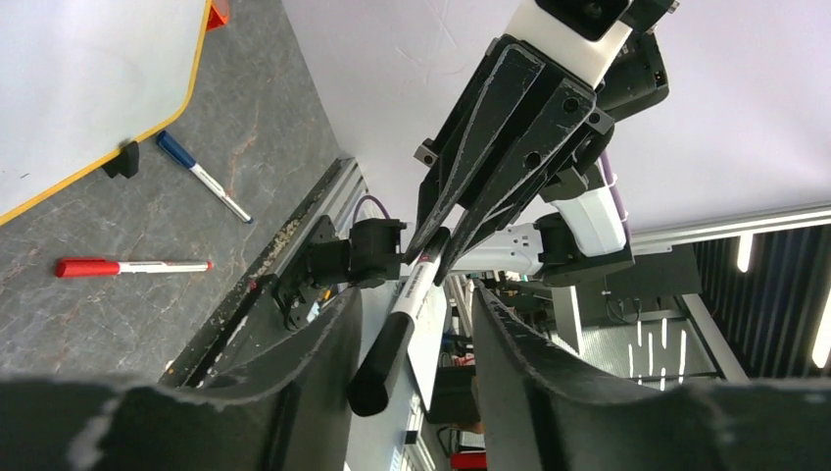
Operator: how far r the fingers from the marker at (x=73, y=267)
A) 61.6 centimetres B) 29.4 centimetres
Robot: B
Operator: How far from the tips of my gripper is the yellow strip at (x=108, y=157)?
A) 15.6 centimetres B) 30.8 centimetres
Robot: B
